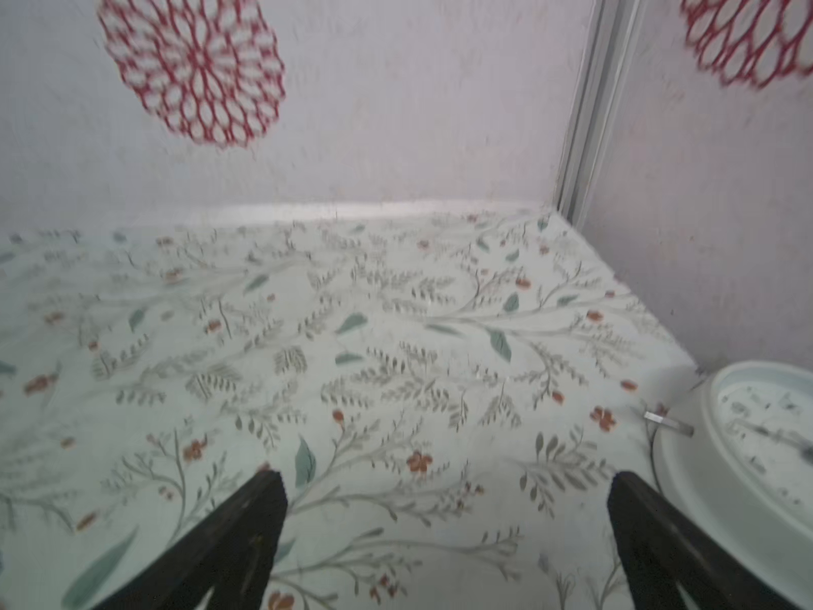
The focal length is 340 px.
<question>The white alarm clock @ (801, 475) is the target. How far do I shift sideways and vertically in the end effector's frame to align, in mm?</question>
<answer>170 right, then 56 down</answer>
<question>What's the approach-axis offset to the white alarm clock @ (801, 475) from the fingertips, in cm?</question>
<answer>5</answer>
